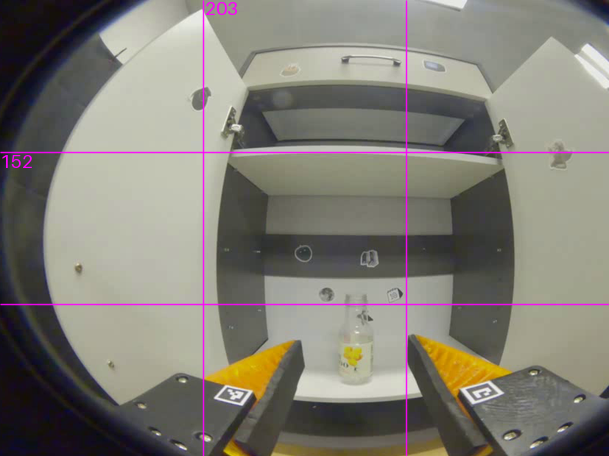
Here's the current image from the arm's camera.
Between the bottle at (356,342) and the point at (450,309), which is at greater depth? point at (450,309)
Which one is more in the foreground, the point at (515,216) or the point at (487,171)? point at (515,216)
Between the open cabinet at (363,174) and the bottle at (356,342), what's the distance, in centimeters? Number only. 35.9
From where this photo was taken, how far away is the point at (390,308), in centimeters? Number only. 56.1
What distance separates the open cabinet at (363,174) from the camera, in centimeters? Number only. 44.3
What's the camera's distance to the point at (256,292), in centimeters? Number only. 56.0
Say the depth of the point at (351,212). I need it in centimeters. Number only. 61.2
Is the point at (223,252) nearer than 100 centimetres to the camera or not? Yes
